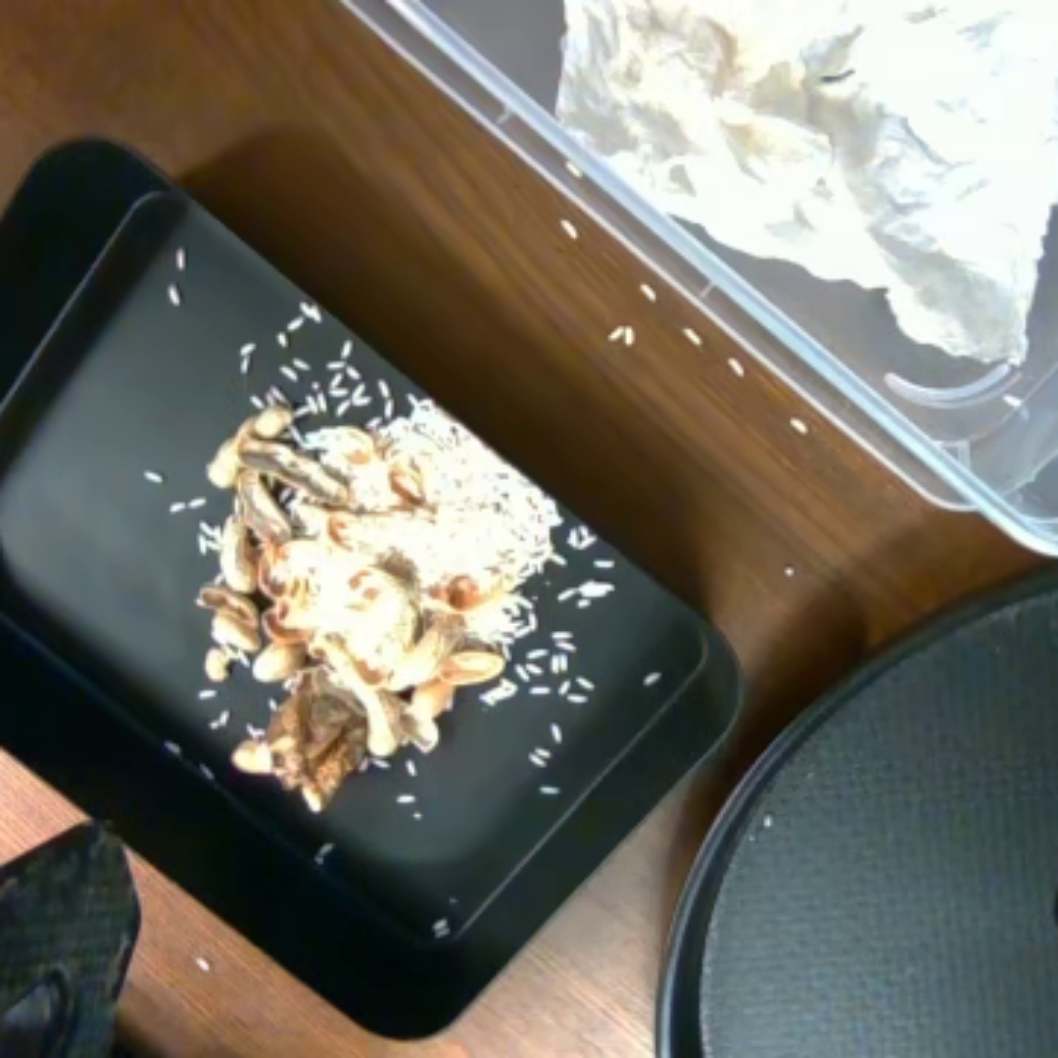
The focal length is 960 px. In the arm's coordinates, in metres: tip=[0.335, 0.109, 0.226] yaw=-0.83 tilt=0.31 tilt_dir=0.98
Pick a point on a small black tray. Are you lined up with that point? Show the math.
Small black tray: pixel (4, 559)
Where the gripper would land: (655, 523)
Offset right in the picture ~ -0.237 m
Offset up in the picture ~ -0.019 m
Picture right, in the arm's axes = (cos(yaw), sin(yaw)) = (cos(-0.83), sin(-0.83)) = (0.675, -0.738)
Picture up, in the arm's axes = (-sin(yaw), cos(yaw)) = (0.738, 0.675)
Move = offset right * picture right + offset up * picture up = -0.237 * (0.675, -0.738) + (-0.019) * (0.738, 0.675) = (-0.174, 0.162) m
Target = tip + move = (0.335, 0.109) + (-0.174, 0.162) = (0.161, 0.271) m
Length of the move = sqrt((-0.174)**2 + 0.162**2) = 0.238 m
Lined up (within 0.02 m)? 0.238 >= 0.02, so no
